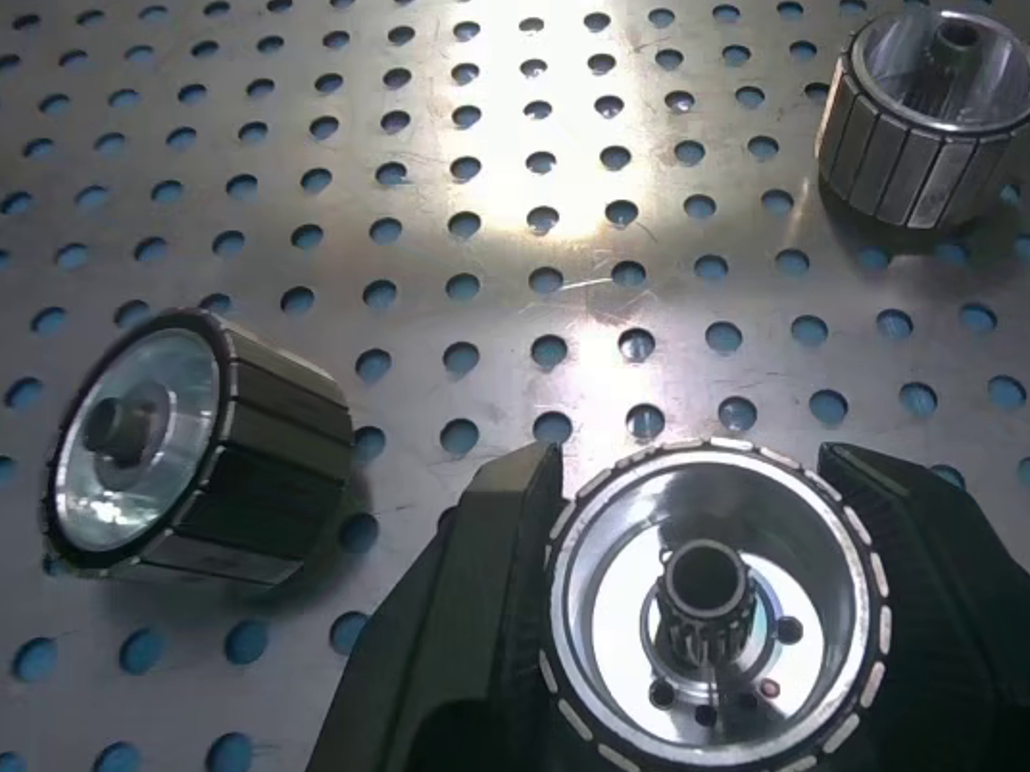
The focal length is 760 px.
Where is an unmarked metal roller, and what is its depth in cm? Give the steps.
Position in the image: (938, 91)
Edges: (839, 67), (1002, 157)
Size in the image = √((1002 − 839)² + (157 − 67)²) = 186 px
Physical size ≈ 3.3 cm
Depth = focal length × physical size ÷ size in the image = 760 × 3.3 ÷ 186 = 13.5 cm
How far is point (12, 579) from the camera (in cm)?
11.9
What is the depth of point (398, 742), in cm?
6.1
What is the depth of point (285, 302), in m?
0.148
